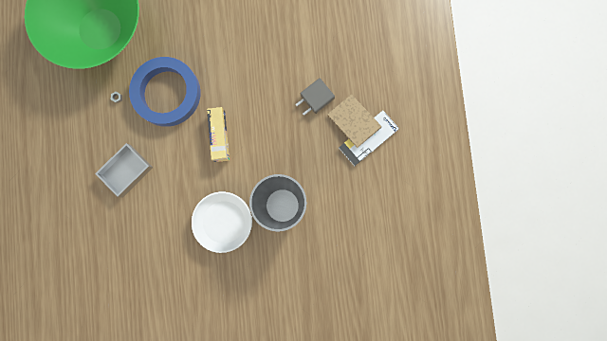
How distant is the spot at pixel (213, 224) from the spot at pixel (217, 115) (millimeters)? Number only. 174
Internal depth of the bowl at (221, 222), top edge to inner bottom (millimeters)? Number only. 18
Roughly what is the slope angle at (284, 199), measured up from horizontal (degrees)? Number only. 0
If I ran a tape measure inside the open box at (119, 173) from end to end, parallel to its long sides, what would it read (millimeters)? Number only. 64
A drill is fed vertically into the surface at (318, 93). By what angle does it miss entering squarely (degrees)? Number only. 0
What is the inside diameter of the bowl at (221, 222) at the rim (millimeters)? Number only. 91
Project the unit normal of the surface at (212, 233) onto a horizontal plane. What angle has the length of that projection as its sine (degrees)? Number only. 1
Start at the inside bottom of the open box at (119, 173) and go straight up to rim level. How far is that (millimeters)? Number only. 19
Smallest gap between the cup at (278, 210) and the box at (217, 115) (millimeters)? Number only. 81
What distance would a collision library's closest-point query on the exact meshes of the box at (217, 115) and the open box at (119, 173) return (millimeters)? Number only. 102
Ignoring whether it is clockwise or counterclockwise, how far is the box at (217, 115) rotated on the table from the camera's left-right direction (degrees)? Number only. 84
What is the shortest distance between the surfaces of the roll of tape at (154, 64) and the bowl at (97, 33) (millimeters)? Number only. 39
